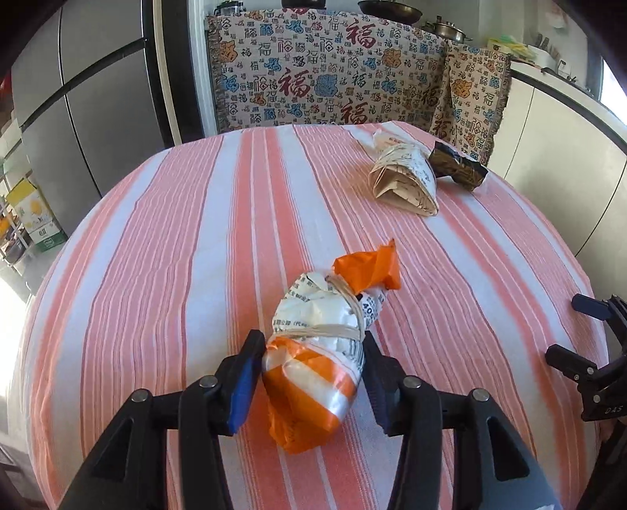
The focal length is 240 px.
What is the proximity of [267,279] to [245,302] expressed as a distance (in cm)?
2.1

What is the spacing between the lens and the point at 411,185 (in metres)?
0.191

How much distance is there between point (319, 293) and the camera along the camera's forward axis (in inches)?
4.14

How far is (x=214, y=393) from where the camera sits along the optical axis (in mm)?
69

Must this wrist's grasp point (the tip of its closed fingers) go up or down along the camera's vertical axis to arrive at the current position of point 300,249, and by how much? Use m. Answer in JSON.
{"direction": "up", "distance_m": 0.050}

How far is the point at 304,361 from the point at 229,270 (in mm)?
92

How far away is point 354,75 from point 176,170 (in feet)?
2.667

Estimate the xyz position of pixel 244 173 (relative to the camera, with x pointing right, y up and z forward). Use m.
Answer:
(-0.068, 0.102, 0.232)

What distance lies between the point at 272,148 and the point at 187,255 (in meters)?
0.187

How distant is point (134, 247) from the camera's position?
0.537ft

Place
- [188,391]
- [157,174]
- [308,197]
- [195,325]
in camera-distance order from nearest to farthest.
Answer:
[188,391]
[195,325]
[308,197]
[157,174]

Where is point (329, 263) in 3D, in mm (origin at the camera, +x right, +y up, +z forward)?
(13, 5, 157)

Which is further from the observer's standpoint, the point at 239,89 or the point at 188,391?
the point at 239,89

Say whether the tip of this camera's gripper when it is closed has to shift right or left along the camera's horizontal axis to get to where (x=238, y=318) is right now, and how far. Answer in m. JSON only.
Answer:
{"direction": "left", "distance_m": 0.040}

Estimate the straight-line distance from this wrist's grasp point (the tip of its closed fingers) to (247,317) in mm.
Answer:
35

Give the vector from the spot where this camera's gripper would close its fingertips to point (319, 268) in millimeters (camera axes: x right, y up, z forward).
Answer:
(7, 36, 24)

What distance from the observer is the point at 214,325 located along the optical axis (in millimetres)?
127

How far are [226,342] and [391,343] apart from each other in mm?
90

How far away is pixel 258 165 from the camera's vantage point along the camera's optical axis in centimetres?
24.3

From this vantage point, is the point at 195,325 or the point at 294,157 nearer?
the point at 195,325

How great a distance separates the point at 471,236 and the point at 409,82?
0.938m

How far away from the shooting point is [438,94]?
0.742m

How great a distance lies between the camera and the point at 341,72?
65.6 centimetres

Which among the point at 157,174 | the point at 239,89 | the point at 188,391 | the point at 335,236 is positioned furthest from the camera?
the point at 239,89

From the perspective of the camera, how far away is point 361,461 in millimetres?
83

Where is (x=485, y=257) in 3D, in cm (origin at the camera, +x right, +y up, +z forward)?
(15.2, 1.2, 16.6)
